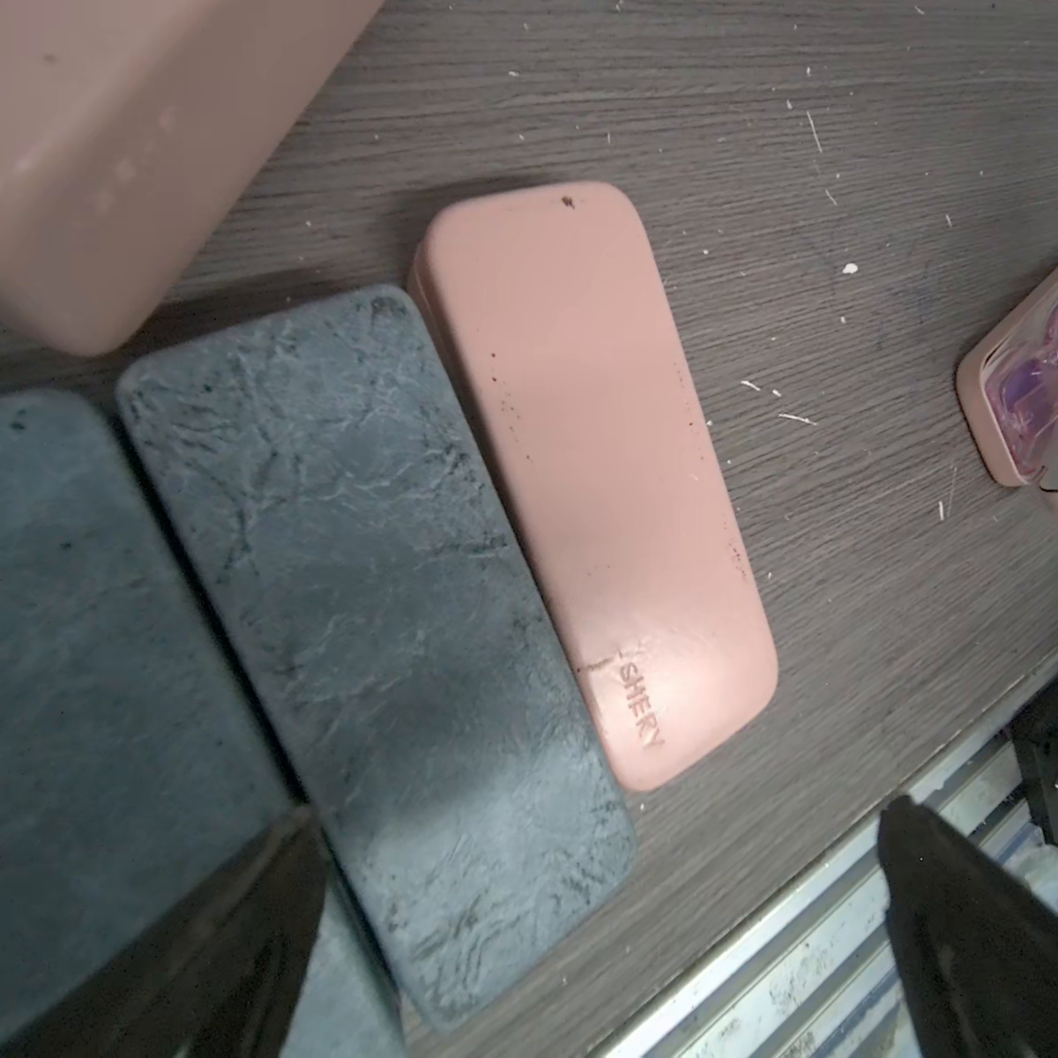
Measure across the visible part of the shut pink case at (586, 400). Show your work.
True size ≈ 16.0 cm
Edges: (499, 193), (728, 737)
Size in pixels = √((728 - 499)² + (737 - 193)²) = 590 px
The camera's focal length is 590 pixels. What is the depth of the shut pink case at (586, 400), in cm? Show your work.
Depth = focal length × true size / size in pixels = 590 × 16.0 / 590 = 16.0 cm
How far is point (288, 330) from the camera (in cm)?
12.9
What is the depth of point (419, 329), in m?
0.14
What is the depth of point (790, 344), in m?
0.24
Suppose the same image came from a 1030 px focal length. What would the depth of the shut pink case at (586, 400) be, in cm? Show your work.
Depth = focal length × true size / size in pixels = 1030 × 16.0 / 590 = 27.9 cm
